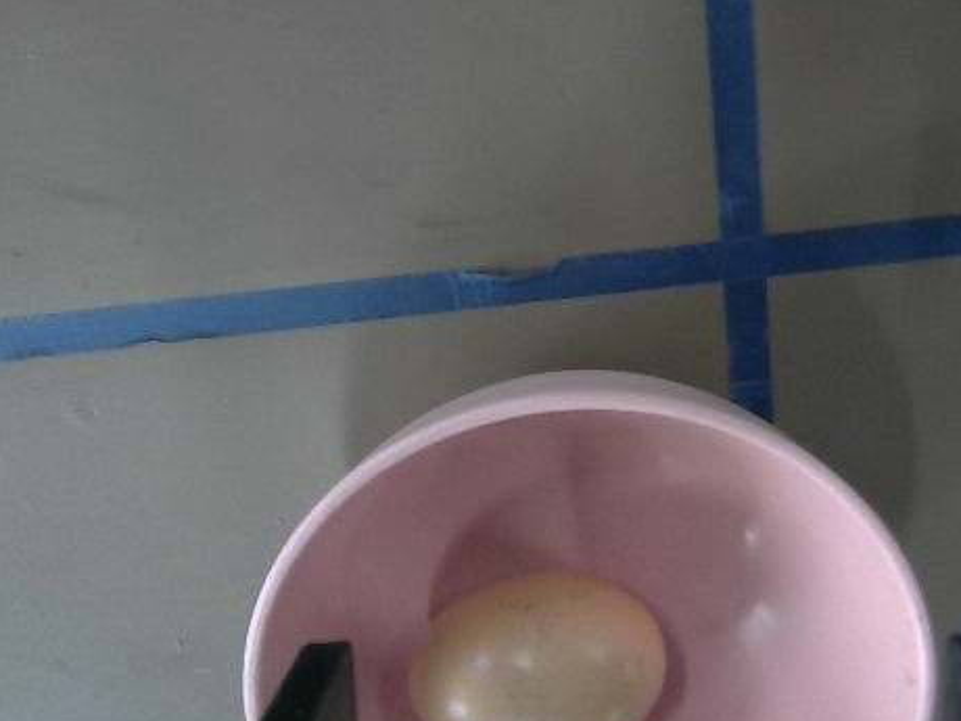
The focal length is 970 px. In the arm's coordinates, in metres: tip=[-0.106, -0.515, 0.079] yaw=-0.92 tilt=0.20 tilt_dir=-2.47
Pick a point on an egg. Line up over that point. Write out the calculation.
Egg: at (542, 667)
Going straight down, the gripper lands at: (619, 474)
Error right in the image ~ -0.018 m
Error up in the image ~ -0.034 m
Image right, in the arm's axes = (cos(yaw), sin(yaw)) = (cos(-0.92), sin(-0.92)) = (0.606, -0.796)
Image up, in the arm's axes = (-sin(yaw), cos(yaw)) = (0.796, 0.606)
Move = error right * image right + error up * image up = -0.018 * (0.606, -0.796) + (-0.034) * (0.796, 0.606) = (-0.038, -0.006) m
New position = tip + move = (-0.106, -0.515) + (-0.038, -0.006) = (-0.144, -0.521) m
Distance to move = sqrt((-0.038)**2 + (-0.006)**2) = 0.038 m
Lined up before the move (within 0.02 m)? 0.038 >= 0.02, so no
